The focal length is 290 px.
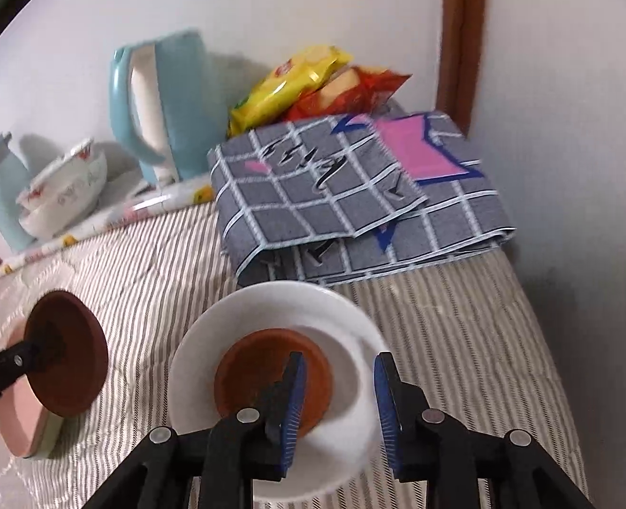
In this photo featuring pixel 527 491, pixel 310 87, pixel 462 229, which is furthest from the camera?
pixel 310 87

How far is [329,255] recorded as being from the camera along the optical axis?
245mm

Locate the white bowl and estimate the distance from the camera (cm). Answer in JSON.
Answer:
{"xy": [221, 338], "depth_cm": 16.8}

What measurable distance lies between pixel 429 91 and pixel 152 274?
52.4 centimetres

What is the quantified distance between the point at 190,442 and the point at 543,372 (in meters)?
0.24

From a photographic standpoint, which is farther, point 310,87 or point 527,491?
point 310,87

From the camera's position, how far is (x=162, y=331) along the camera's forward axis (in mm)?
229

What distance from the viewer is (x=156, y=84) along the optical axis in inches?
10.32

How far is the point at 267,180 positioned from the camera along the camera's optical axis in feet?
0.86

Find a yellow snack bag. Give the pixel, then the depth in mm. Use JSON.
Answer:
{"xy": [287, 86], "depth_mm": 332}

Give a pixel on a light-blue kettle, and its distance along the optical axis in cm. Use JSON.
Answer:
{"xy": [164, 105], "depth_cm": 28.3}

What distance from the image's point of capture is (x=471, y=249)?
0.776 feet

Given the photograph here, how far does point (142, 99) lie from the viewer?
26.5 centimetres

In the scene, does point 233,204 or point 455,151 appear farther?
point 455,151

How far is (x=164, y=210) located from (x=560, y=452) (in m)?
0.46

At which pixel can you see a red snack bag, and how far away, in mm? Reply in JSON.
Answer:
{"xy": [358, 89], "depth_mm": 278}

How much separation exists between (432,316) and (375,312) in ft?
0.15

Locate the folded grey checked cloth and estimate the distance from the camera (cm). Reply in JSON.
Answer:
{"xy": [335, 191], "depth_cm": 26.4}

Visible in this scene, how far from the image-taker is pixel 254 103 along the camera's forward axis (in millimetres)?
348

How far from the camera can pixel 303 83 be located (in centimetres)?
32.5

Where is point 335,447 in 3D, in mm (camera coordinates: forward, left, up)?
(128, -10, -100)

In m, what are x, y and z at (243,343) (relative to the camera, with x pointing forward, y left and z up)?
(0.169, 0.043, -0.053)

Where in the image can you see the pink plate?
[22,423]
